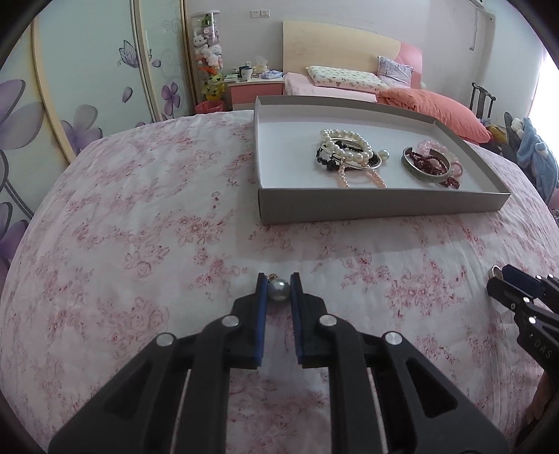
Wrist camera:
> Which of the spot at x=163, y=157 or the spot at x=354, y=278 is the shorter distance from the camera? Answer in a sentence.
For the spot at x=163, y=157 versus the spot at x=354, y=278, closer to the camera is the spot at x=354, y=278.
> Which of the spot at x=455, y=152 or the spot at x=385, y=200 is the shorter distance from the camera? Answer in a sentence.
For the spot at x=455, y=152 versus the spot at x=385, y=200, closer to the camera is the spot at x=385, y=200.
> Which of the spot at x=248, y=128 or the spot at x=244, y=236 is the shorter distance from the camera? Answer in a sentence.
For the spot at x=248, y=128 versus the spot at x=244, y=236, closer to the camera is the spot at x=244, y=236.
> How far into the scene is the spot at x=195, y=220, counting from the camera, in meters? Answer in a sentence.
Relative to the camera, the spot at x=195, y=220 sits at a depth of 0.160 m.
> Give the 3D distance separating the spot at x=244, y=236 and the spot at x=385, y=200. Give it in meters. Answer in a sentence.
Taking depth into account, the spot at x=244, y=236 and the spot at x=385, y=200 are 0.107 m apart.
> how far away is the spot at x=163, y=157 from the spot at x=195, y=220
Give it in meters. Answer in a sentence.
Measured point to point, the spot at x=195, y=220 and the spot at x=163, y=157 are 0.125 m apart.
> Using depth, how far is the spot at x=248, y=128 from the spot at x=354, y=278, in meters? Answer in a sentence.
In the real scene, the spot at x=248, y=128 and the spot at x=354, y=278 are separated by 0.226 m, point to point.
